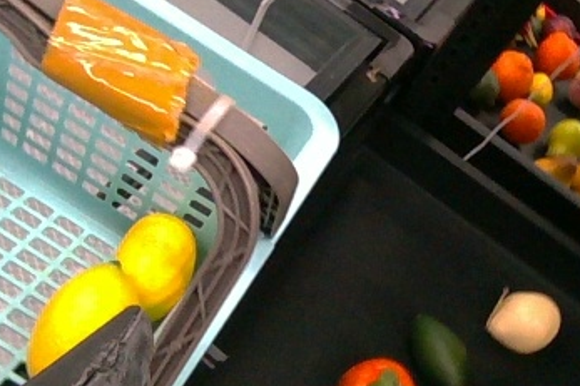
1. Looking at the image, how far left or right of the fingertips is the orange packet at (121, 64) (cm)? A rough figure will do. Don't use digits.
left by eight centimetres
